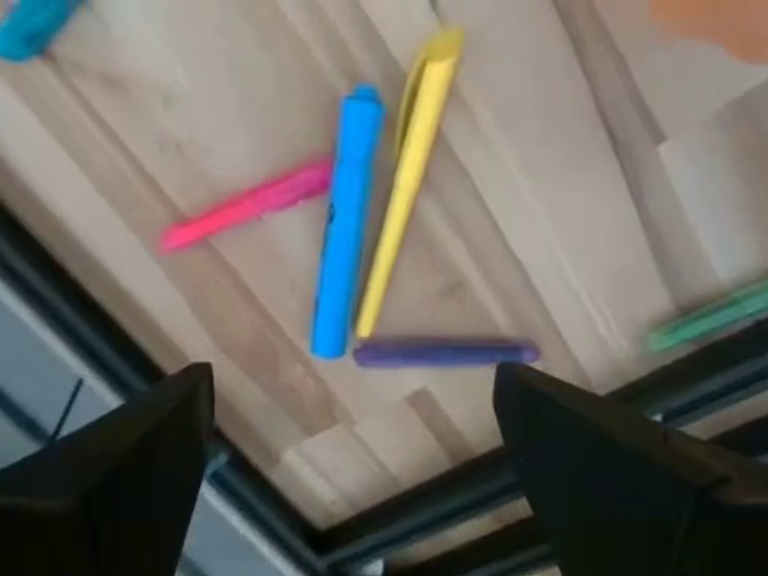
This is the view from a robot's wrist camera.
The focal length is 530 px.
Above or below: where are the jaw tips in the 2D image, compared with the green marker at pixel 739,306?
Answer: In the 2D image, the jaw tips are below the green marker at pixel 739,306.
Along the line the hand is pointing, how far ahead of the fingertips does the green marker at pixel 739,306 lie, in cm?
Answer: 12.4 cm forward.
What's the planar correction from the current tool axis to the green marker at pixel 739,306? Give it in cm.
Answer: Move the gripper 18.3 cm to the right and 2.9 cm down.
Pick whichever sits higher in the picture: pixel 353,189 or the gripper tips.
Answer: Pixel 353,189 is higher in the picture.
